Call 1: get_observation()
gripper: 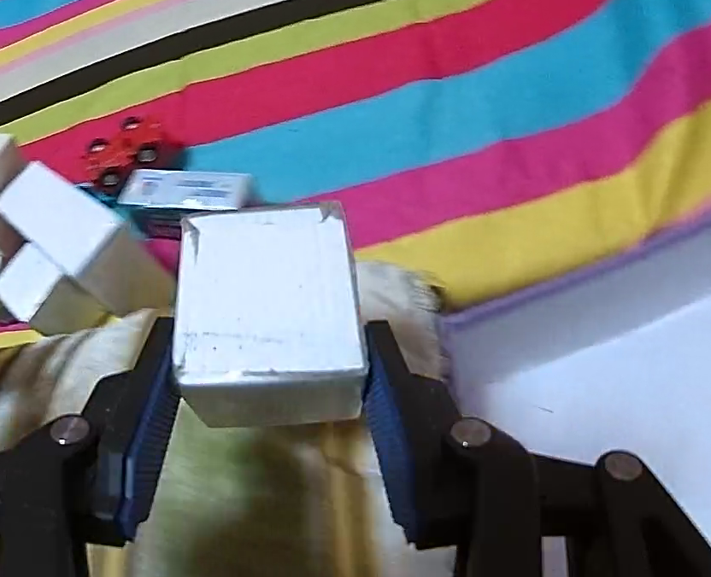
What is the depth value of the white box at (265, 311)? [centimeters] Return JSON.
{"value_cm": 10.7}

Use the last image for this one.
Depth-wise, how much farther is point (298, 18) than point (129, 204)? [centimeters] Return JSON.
{"value_cm": 11.1}

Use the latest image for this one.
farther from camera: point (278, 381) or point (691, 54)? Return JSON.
{"value": "point (691, 54)"}

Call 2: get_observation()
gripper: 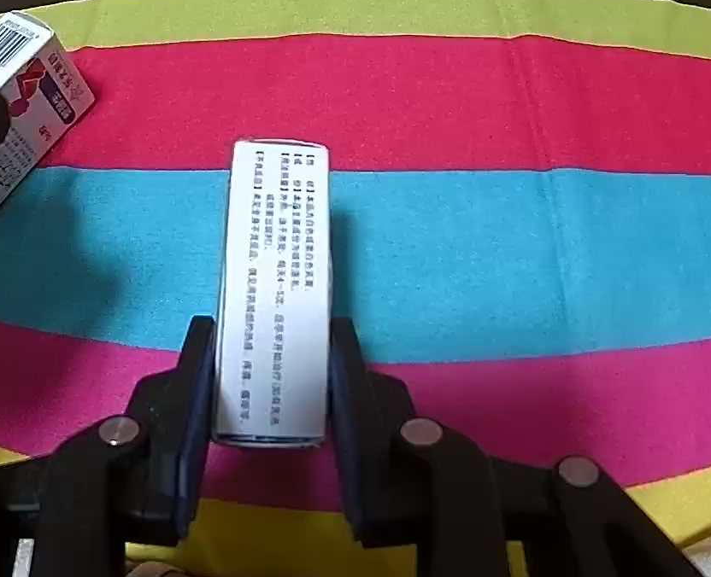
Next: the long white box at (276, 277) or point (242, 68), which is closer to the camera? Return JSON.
{"value": "long white box at (276, 277)"}

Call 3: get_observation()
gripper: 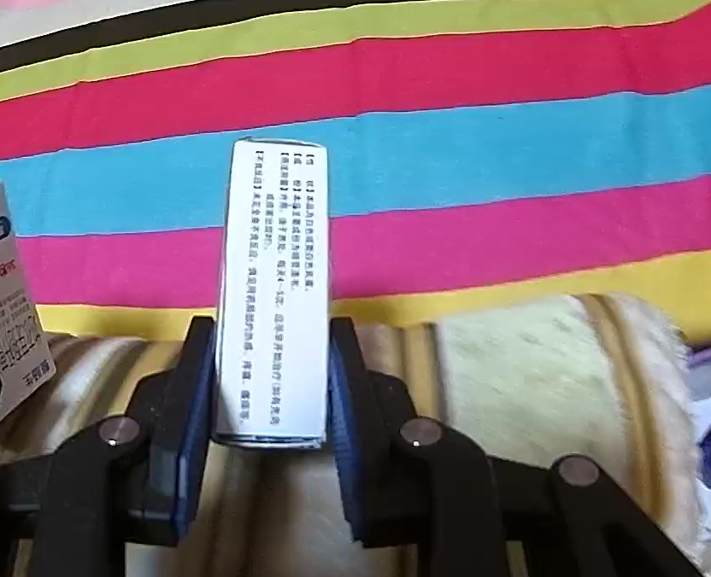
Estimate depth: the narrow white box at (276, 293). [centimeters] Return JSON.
{"value_cm": 11.3}

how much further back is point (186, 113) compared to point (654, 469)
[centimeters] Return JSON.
{"value_cm": 15.6}

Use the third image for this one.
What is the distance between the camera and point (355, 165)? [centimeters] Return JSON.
{"value_cm": 25.2}

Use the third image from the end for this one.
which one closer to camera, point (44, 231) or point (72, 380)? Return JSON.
{"value": "point (72, 380)"}

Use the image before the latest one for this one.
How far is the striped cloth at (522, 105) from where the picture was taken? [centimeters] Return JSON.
{"value_cm": 18.1}

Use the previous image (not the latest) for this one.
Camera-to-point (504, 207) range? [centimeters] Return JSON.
{"value_cm": 16.6}

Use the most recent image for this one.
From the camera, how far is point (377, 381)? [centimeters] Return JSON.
{"value_cm": 10.2}

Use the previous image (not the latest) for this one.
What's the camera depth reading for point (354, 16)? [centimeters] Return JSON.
{"value_cm": 19.9}

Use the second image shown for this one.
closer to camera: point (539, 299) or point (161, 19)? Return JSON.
{"value": "point (539, 299)"}

